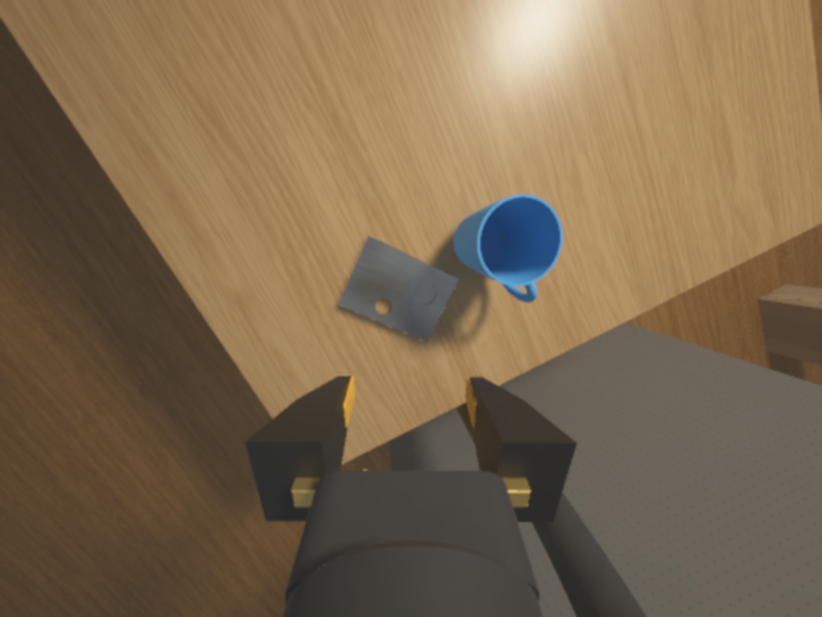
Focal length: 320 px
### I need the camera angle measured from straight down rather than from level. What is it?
14 degrees.

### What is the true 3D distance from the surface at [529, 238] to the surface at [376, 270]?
17.6 cm.

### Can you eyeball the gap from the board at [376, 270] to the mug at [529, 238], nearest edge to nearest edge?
1.9 cm.

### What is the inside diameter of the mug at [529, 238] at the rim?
7.7 cm.

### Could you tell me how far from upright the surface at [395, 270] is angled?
90 degrees.

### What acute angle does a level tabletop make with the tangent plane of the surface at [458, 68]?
0 degrees.

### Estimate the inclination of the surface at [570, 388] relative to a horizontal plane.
90 degrees.

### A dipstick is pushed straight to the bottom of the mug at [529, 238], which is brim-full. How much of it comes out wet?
10.2 cm.

